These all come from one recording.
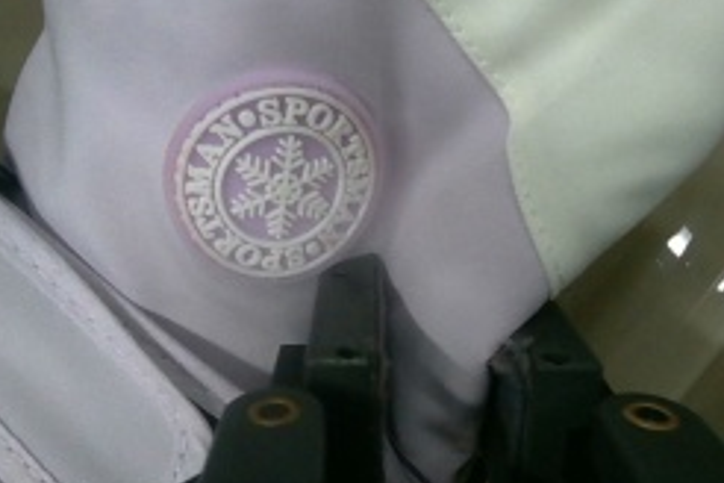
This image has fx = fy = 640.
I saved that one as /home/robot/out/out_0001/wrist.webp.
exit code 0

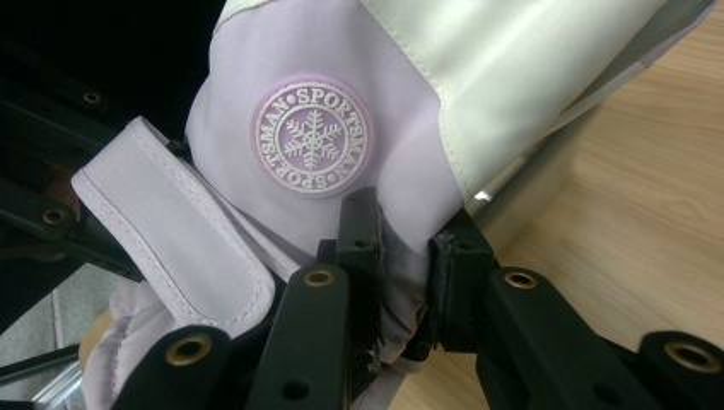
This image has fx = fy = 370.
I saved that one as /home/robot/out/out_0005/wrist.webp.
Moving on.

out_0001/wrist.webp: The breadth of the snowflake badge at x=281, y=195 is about 1.0 inches.
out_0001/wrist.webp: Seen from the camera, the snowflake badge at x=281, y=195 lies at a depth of 3.3 inches.
